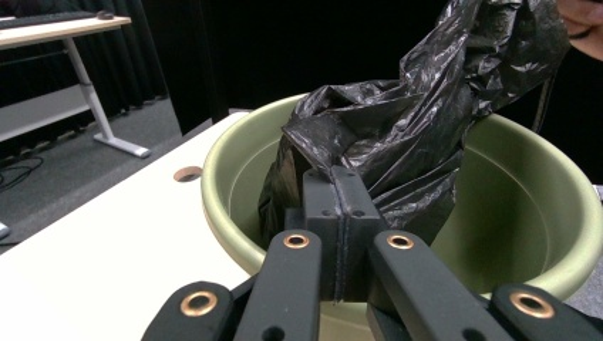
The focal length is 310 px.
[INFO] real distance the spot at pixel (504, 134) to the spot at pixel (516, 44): 6 cm.
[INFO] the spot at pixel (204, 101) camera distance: 169 cm.
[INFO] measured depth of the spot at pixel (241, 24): 152 cm.
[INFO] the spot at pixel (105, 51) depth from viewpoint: 206 cm.
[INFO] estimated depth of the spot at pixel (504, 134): 21 cm.
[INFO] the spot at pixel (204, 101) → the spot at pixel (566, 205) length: 171 cm.
